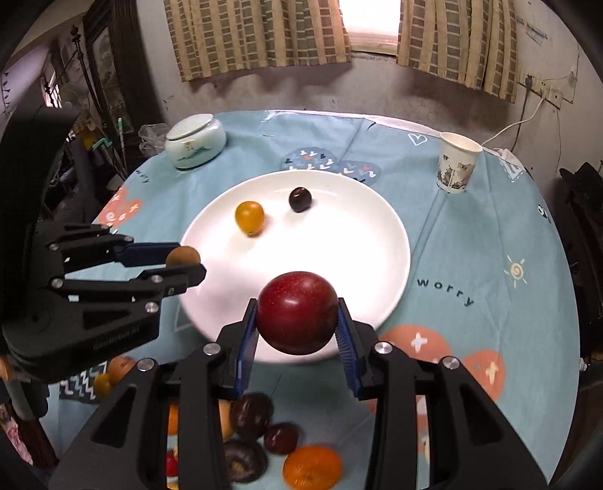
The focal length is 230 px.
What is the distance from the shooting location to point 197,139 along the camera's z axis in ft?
1.253

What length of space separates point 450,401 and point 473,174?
1.404 feet

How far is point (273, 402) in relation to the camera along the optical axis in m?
0.169

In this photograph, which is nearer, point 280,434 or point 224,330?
point 224,330

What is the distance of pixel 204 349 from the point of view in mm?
73

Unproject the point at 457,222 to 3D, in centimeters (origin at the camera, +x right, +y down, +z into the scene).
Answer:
(21.8, -3.3, 26.2)

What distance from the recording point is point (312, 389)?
17.3cm

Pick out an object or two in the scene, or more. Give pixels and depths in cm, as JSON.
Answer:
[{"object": "red apple", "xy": [298, 313], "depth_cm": 9.4}, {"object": "worktop", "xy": [490, 264], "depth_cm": 21.3}]

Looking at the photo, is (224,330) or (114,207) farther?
(114,207)

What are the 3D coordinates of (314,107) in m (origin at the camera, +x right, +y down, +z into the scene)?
(0.072, -0.641, 0.928)

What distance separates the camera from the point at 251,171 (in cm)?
38.2

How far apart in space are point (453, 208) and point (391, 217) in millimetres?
126

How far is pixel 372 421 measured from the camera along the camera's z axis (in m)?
0.148

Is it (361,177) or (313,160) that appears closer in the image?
(361,177)

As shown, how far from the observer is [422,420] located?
13.8 cm

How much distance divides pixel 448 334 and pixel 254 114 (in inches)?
25.31

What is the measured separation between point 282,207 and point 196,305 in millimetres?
170

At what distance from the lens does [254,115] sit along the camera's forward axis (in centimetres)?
54.9
